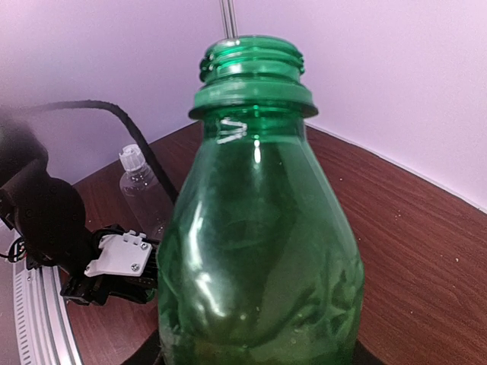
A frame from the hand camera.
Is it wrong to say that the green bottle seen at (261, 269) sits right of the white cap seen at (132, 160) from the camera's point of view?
No.
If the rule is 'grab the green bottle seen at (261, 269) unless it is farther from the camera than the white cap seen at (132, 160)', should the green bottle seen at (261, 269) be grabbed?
Yes.
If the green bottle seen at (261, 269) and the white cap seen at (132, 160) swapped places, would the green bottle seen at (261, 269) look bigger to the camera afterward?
No.
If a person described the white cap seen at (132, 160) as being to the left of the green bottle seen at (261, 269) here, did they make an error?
No.
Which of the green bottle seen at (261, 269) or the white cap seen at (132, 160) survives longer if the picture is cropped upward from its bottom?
The white cap.
